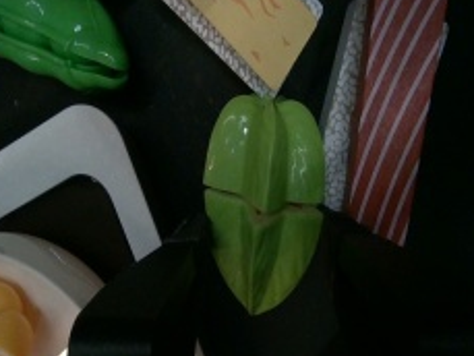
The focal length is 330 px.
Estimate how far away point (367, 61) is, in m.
0.122
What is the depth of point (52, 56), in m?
0.136
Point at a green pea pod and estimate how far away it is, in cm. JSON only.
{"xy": [32, 21], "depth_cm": 13.4}
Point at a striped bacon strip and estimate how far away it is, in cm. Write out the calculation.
Pixel: (406, 25)
Endpoints: (357, 107), (425, 117)
Apparent size = √((425 − 357)² + (117 − 107)²) = 69 px
True size ≈ 2.5 cm
Depth = focal length × true size / apparent size = 330 × 2.5 / 69 = 12.0 cm
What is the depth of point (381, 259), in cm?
9.5
